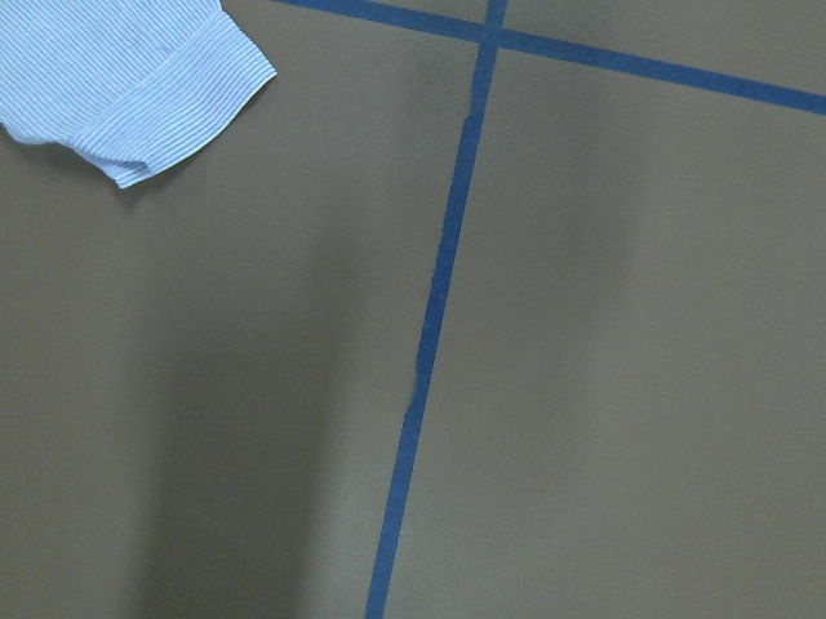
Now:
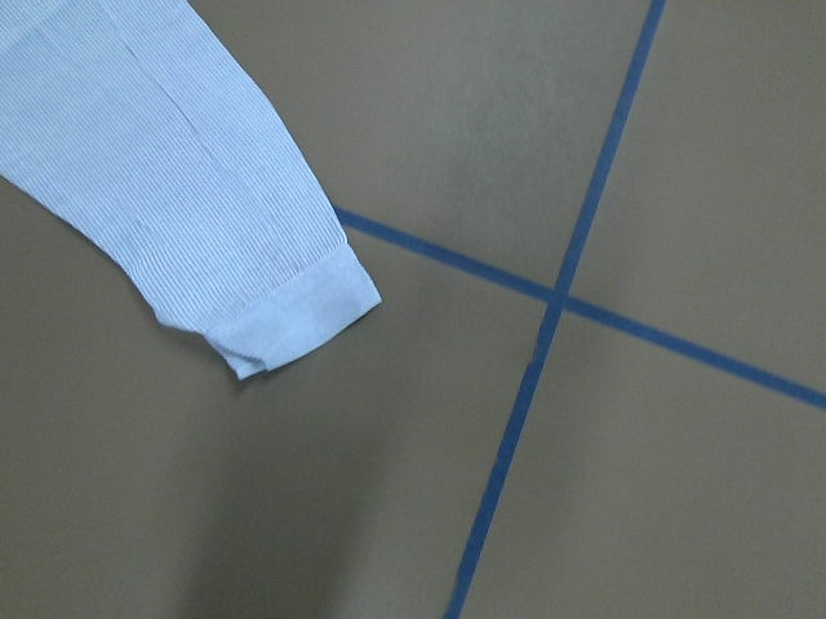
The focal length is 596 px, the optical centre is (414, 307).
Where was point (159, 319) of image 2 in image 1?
[12, 135]
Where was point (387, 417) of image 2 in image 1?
[308, 208]
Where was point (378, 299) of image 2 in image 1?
[272, 71]
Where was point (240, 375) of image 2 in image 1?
[122, 184]
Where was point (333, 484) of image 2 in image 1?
[260, 293]
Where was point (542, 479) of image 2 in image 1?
[498, 248]
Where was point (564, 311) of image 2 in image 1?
[500, 49]
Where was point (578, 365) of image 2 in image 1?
[524, 110]
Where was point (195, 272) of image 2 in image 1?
[44, 74]
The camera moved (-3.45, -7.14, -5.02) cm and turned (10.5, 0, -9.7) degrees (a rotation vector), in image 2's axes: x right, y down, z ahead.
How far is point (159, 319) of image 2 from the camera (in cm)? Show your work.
In image 1: (12, 135)
Lens distortion: small
Corrected for the turn = (12, 135) rotated by (-10.5, 0, 9.7) degrees = (54, 187)
Disparity in y = 187 - 319 = -132 px
Pixels from centre = 187 - 307 = -120 px
Depth = (focal length * move down - pixels from centre * move ahead) / disparity = (596 * (-7.14) - (-120) * (-5.02)) / (-132) = (-4255.44 - 602.4) / (-132) = -4857.84 / (-132) = 36.8 cm
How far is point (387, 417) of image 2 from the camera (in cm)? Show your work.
In image 1: (308, 208)
Lens distortion: small
Corrected for the turn = (308, 208) rotated by (-10.5, 0, 9.7) degrees = (318, 301)
Disparity in y = 301 - 417 = -116 px
Pixels from centre = 301 - 307 = -6 px
Depth = (focal length * move down - pixels from centre * move ahead) / disparity = (596 * (-7.14) - (-6) * (-5.02)) / (-116) = (-4255.44 - 30.12) / (-116) = -4285.56 / (-116) = 36.9 cm
